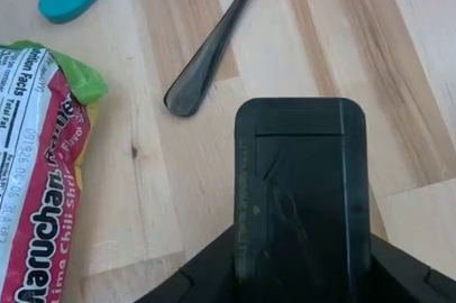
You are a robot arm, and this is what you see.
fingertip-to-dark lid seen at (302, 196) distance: 0.033 m
